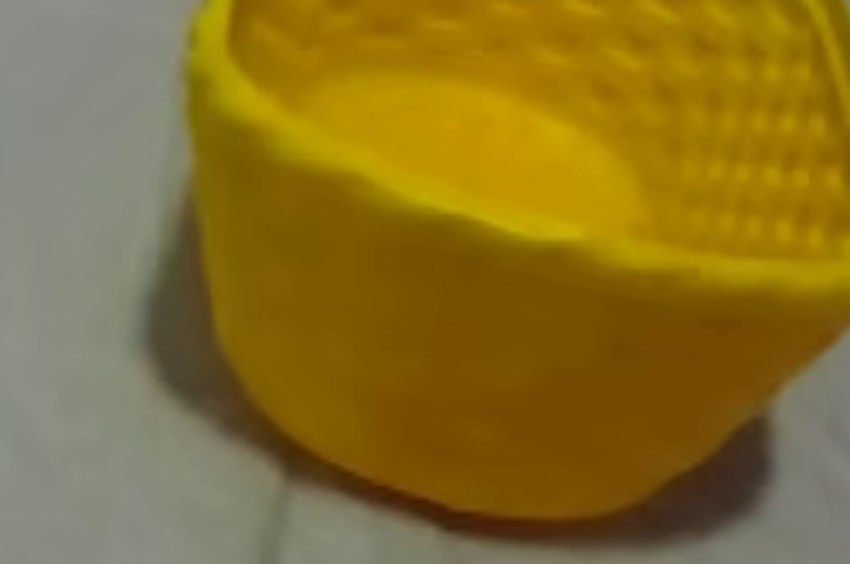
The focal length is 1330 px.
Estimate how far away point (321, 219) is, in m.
0.272
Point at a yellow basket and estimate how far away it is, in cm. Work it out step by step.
Position in the image: (443, 375)
Opposite edges: (193, 15), (838, 337)
Size in pixels = sqrt((838 - 193)^2 + (337 - 15)^2) = 721 px
Real size ≈ 16.3 cm
Distance from the camera = focal length * real size / size in pixels = 1330 * 16.3 / 721 = 30.1 cm
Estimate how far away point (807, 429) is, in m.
0.406
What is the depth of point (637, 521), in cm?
36.2
